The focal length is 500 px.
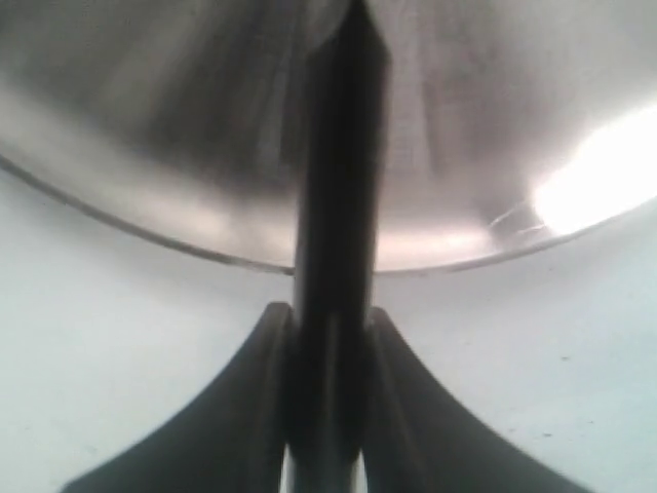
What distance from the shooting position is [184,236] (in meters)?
0.145

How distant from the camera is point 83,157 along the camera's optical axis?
0.132 m

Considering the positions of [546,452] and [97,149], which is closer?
[97,149]

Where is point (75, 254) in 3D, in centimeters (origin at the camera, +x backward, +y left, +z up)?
(-14.3, 7.0, -0.9)

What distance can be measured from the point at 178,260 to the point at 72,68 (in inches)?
2.26

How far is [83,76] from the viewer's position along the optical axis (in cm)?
12.3

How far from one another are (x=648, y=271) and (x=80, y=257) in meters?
0.181

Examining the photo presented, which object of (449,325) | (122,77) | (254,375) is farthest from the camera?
(449,325)

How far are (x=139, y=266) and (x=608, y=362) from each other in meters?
0.168

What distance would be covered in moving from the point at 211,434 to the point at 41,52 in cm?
10.0

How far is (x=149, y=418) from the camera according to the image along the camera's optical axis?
17.3cm

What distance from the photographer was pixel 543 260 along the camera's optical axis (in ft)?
0.545

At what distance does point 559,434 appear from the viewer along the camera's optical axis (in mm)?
203

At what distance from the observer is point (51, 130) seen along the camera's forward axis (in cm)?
12.8

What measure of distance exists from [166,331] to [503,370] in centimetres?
11.8

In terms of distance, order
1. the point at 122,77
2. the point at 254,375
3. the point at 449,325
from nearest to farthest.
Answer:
the point at 254,375, the point at 122,77, the point at 449,325

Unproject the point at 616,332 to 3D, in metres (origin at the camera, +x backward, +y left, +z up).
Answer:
(-0.183, -0.104, -0.039)

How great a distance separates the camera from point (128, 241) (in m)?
0.144

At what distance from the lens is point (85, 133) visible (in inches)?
5.09

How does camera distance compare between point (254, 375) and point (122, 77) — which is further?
point (122, 77)

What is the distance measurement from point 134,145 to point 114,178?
1.1 centimetres

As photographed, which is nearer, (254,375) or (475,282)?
(254,375)

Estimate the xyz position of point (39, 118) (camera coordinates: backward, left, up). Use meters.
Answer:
(-0.126, 0.071, 0.026)
